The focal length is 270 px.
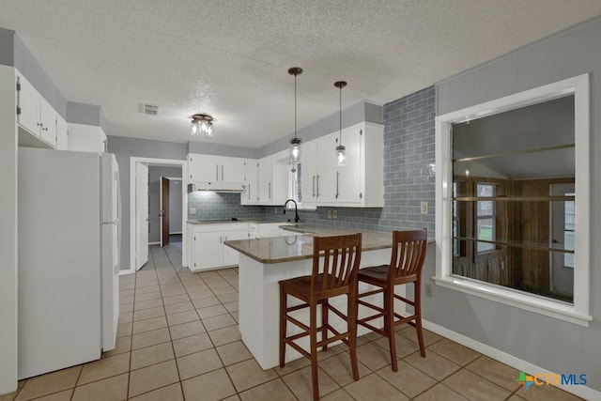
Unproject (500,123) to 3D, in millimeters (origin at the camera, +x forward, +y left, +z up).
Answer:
(2416, -1761, 680)

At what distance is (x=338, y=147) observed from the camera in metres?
2.76

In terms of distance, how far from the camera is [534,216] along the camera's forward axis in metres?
2.16

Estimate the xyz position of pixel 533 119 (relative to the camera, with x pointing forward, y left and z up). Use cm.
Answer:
(219, -187, 65)

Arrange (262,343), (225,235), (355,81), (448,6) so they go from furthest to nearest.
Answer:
(225,235), (355,81), (262,343), (448,6)

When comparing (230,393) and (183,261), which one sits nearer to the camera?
(230,393)

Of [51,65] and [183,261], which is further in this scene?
[183,261]

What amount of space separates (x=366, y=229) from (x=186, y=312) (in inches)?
95.1

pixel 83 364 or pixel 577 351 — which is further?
pixel 83 364

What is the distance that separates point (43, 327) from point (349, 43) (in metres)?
3.13

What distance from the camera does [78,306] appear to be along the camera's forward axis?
7.10 ft

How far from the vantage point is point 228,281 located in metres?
4.46

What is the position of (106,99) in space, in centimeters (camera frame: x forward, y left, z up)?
(310, 220, 115)

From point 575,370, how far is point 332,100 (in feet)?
9.99

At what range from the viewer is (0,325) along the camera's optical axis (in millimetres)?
1844

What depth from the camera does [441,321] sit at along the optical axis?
2654mm

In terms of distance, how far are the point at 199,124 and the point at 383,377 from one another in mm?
3499

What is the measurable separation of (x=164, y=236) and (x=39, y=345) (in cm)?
636

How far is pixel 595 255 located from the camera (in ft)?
5.81

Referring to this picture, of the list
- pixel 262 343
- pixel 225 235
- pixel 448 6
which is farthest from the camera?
pixel 225 235

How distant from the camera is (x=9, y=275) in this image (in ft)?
6.13

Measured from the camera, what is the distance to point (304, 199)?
13.4 ft

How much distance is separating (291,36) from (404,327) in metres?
2.87
